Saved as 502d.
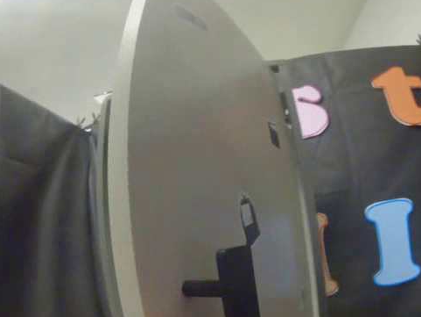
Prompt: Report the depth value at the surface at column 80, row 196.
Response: 1.2 m

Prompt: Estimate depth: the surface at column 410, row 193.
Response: 0.7 m

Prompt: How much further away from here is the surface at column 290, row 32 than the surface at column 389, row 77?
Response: 1.2 m

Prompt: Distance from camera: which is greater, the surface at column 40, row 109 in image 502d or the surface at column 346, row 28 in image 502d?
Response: the surface at column 346, row 28 in image 502d

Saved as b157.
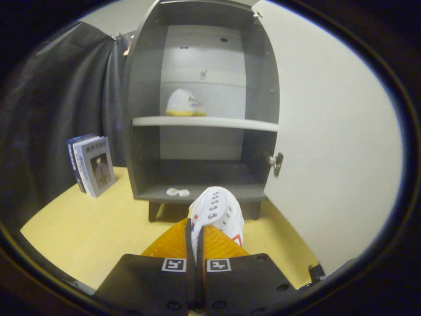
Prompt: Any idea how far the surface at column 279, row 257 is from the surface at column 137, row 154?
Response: 0.5 m

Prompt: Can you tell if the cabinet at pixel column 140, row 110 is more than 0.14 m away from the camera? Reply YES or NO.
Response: YES

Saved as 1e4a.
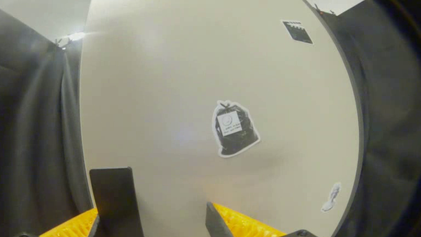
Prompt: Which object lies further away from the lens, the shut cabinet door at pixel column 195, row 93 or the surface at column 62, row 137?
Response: the surface at column 62, row 137

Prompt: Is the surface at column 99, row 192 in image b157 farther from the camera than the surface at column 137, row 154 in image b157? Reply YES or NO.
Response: YES

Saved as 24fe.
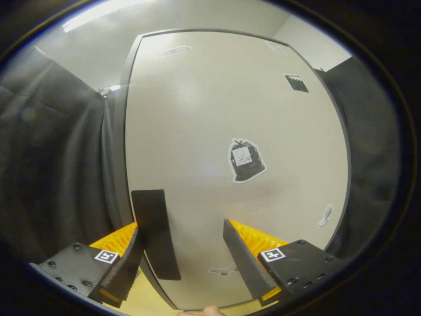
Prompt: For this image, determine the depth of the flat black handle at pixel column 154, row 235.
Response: 0.1 m

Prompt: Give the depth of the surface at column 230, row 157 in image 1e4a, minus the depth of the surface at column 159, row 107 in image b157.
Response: -0.3 m

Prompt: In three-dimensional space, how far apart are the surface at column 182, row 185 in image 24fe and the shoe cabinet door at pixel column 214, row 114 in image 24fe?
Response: 0.1 m

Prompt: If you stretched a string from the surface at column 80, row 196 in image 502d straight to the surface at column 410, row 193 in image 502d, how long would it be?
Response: 1.3 m

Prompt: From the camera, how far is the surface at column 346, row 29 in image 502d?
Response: 1.8 m

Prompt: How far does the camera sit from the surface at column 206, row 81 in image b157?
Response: 0.5 m

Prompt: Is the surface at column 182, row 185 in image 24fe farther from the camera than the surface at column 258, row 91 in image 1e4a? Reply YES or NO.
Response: NO

